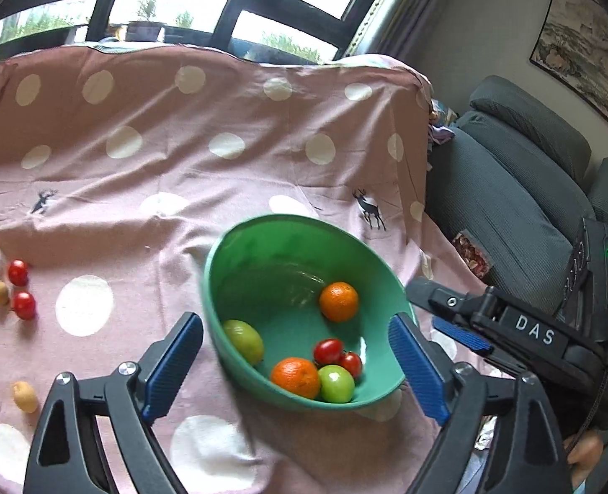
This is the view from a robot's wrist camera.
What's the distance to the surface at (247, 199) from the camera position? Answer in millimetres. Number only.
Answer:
397
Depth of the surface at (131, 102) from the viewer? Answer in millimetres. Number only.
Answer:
348
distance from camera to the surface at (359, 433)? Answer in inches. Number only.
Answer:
7.7
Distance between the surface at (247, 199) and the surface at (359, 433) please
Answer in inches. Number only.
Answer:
14.0
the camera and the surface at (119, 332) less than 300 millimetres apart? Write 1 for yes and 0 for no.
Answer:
1
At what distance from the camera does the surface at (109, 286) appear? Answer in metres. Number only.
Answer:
0.205
